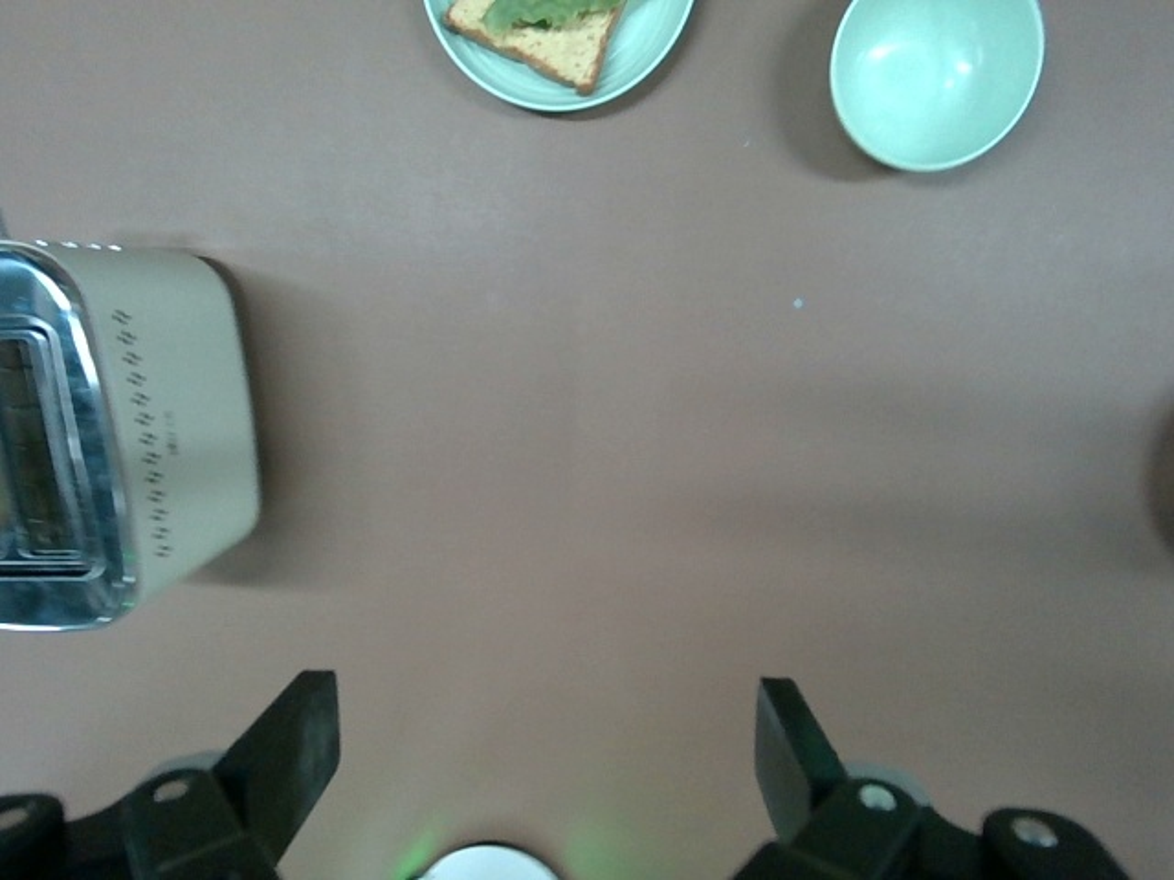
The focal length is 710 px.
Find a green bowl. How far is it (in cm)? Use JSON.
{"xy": [936, 77], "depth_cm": 49.7}
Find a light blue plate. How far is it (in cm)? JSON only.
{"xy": [646, 50], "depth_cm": 50.9}
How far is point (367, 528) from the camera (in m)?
0.62
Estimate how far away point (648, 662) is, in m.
0.63
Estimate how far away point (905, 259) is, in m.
0.54
